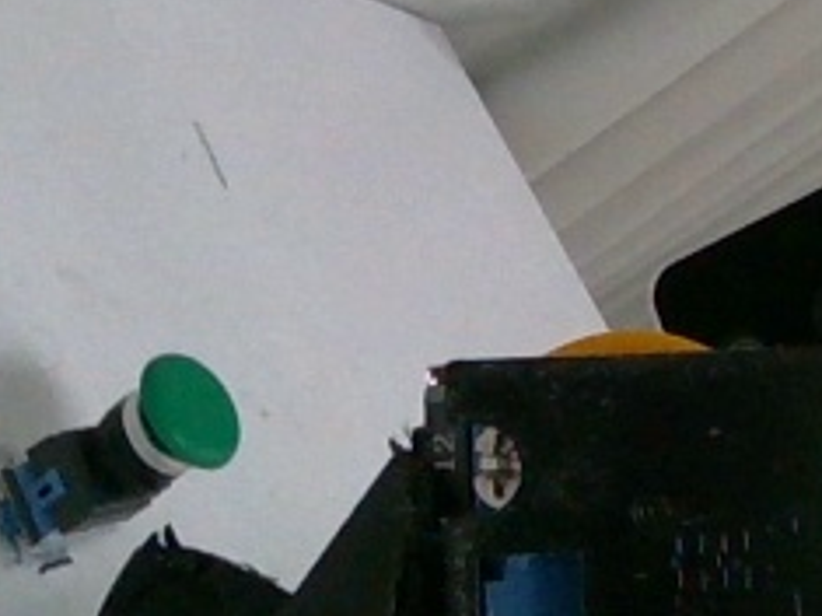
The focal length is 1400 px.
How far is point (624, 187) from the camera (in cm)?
127.0
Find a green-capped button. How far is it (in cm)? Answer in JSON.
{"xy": [187, 411], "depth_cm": 42.7}
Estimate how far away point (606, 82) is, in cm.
107.1
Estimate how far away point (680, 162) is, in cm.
127.7
